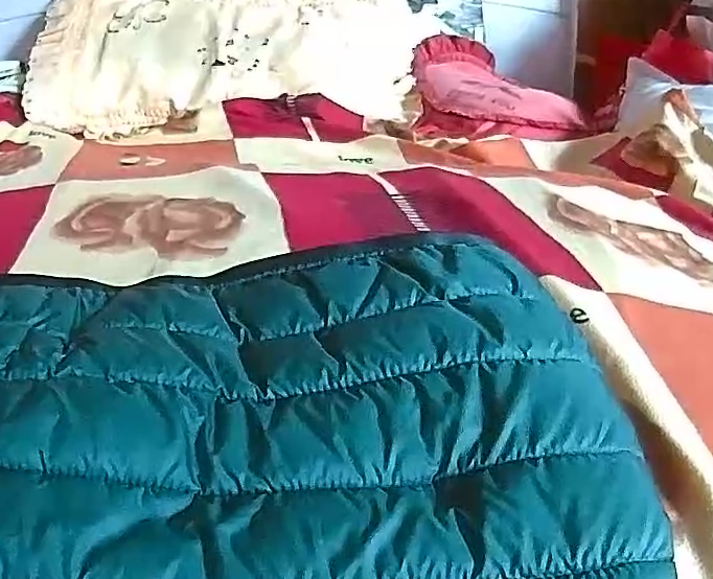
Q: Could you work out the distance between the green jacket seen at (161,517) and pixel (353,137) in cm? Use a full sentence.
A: The 3D distance between the green jacket seen at (161,517) and pixel (353,137) comes to 97.4 centimetres.
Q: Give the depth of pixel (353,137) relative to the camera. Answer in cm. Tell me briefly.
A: The depth at pixel (353,137) is 109.5 centimetres.
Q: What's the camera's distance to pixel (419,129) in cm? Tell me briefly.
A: From the lens, pixel (419,129) is about 110.9 centimetres away.
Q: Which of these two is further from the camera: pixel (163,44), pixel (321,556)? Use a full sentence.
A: Of the two, pixel (163,44) and pixel (321,556), the farther is pixel (163,44).
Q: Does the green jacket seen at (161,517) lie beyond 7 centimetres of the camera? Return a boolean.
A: true
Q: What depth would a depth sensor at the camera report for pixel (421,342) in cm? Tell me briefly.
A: The range from the camera to pixel (421,342) is 25.3 centimetres.
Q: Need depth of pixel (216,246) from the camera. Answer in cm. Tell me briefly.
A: Pixel (216,246) lies at roughly 56.1 centimetres from the camera.
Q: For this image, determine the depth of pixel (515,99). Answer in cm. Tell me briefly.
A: The depth at pixel (515,99) is 110.3 centimetres.
